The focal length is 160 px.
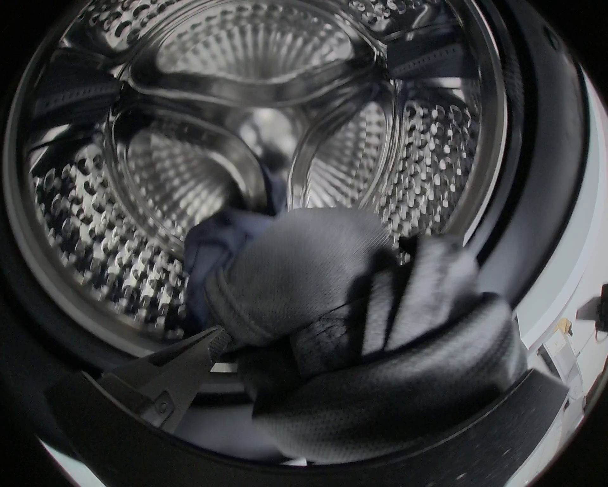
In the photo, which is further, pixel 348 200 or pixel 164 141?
pixel 348 200

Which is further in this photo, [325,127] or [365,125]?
[365,125]

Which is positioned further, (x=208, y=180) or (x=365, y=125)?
(x=365, y=125)

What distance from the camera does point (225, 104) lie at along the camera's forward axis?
0.162 meters

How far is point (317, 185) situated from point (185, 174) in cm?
21.2

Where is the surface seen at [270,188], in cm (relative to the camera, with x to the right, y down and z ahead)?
(-5.0, -8.2, 23.8)

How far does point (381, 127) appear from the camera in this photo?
278mm

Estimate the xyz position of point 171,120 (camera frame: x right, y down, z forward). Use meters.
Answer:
(-0.181, -0.167, 0.153)

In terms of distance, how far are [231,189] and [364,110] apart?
0.270m

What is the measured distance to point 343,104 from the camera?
8.11 inches

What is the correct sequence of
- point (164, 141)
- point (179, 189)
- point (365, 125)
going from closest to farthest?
1. point (164, 141)
2. point (179, 189)
3. point (365, 125)

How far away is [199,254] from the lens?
0.152 meters

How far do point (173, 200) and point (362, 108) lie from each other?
1.169 ft

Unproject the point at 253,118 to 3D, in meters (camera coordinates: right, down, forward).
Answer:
(-0.066, -0.161, 0.178)

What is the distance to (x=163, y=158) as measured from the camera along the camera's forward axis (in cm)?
18.1

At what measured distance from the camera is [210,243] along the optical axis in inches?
6.05

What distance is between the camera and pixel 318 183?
0.897 feet

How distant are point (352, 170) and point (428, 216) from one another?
0.577ft

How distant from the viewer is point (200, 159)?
0.657 feet

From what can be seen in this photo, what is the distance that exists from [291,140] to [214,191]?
0.140 meters

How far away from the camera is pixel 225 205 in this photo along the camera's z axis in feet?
0.817

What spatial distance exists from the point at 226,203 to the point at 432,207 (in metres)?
0.343

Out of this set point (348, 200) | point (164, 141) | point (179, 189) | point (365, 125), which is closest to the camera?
point (164, 141)
